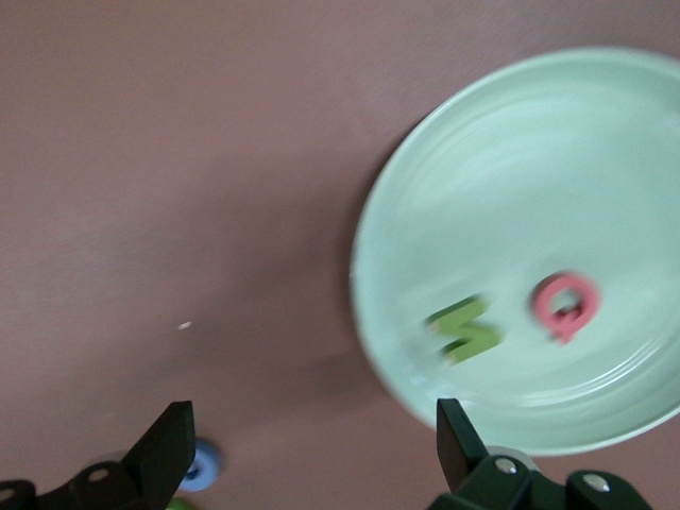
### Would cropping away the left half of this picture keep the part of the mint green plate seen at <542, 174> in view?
yes

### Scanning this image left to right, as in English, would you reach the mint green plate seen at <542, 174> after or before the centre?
after

